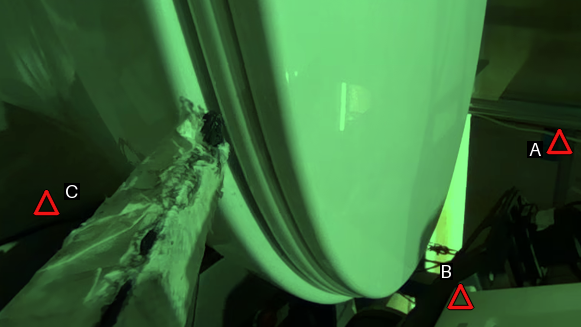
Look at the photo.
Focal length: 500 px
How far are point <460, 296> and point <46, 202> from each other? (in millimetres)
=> About 478 mm.
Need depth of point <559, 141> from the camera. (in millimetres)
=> About 1171 mm.
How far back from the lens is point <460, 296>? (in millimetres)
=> About 544 mm.
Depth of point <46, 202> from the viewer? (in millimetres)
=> About 604 mm.
